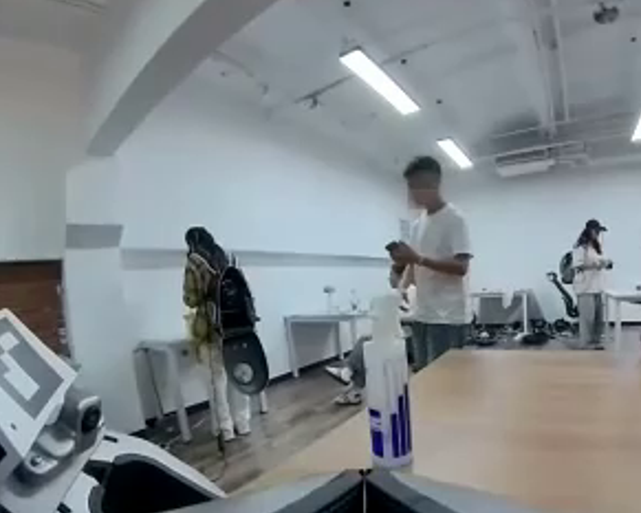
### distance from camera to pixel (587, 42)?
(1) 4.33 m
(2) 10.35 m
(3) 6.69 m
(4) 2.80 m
4

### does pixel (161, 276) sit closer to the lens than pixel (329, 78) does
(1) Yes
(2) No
1

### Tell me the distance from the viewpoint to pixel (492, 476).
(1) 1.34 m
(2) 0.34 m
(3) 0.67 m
2

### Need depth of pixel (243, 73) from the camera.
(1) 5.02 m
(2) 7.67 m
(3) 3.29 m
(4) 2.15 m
3

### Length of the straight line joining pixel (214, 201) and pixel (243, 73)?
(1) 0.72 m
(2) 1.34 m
2

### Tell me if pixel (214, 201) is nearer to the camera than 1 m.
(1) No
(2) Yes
1

